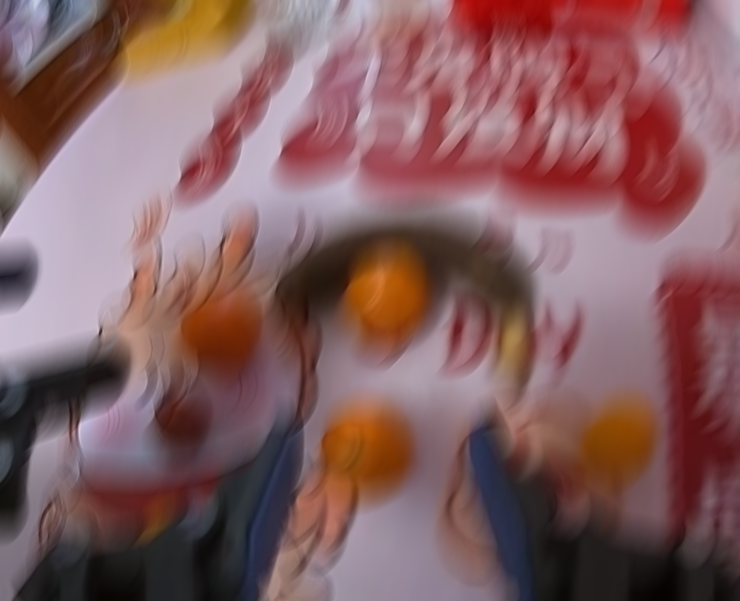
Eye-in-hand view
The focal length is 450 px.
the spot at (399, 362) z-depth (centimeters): 22.2
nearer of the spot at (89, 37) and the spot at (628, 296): spot at (628, 296)
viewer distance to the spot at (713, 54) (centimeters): 32.8
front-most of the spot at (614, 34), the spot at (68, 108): spot at (614, 34)
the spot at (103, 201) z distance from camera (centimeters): 35.5
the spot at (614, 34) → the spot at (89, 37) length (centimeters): 151.6
